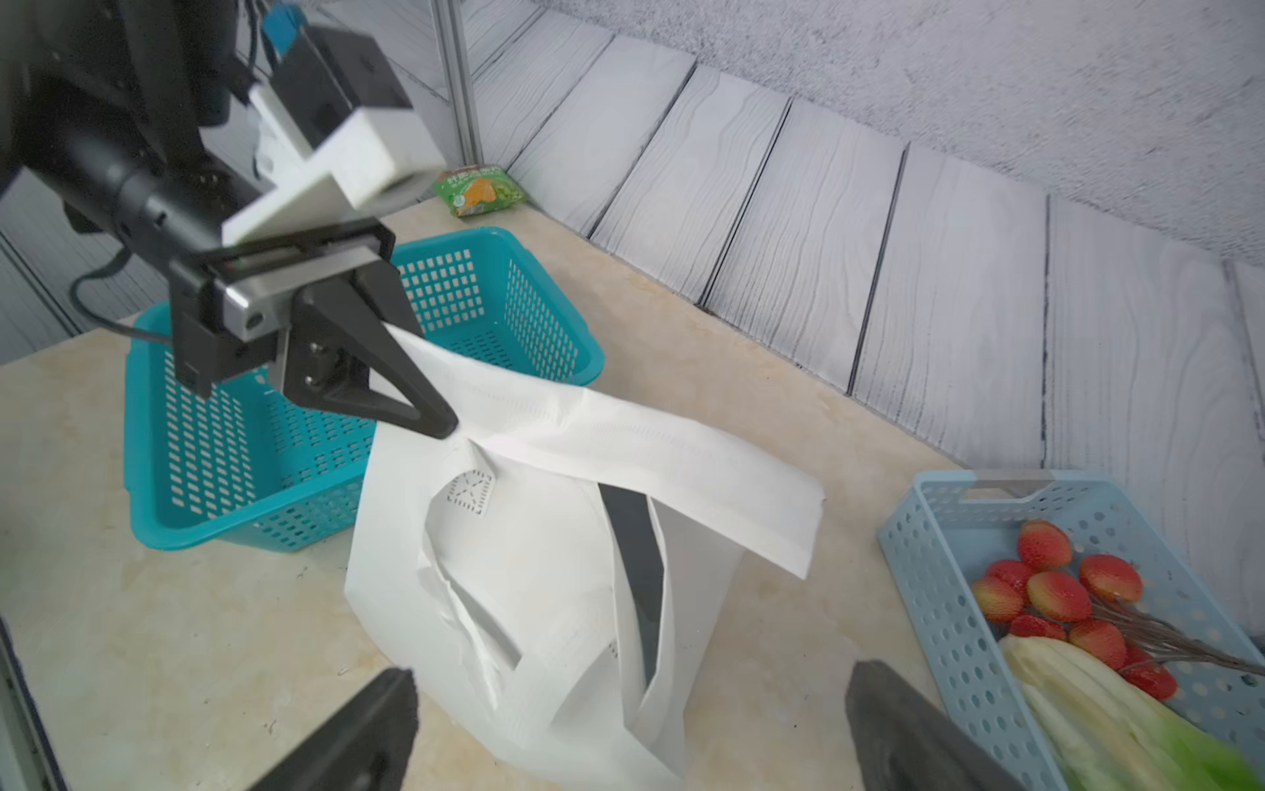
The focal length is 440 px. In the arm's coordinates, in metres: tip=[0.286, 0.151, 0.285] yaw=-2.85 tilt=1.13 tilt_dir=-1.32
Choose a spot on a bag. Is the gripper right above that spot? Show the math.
Bag: pixel (551, 539)
Spot straight below the gripper: (596, 753)
Error right in the image ≈ -0.029 m
Error up in the image ≈ 0.066 m
Image right, in the arm's axes = (cos(yaw), sin(yaw)) = (cos(-2.85), sin(-2.85)) = (-0.958, -0.287)
Image up, in the arm's axes = (-sin(yaw), cos(yaw)) = (0.287, -0.958)
Move = error right · image right + error up · image up = -0.029 · (-0.958, -0.287) + 0.066 · (0.287, -0.958) = (0.047, -0.055) m
Goal = tip + move = (0.286, 0.151) + (0.047, -0.055) = (0.333, 0.096) m
Distance to move = √(0.047² + (-0.055)²) = 0.072 m
Lined up (within 0.02 m)? 0.072 ≥ 0.02, so no
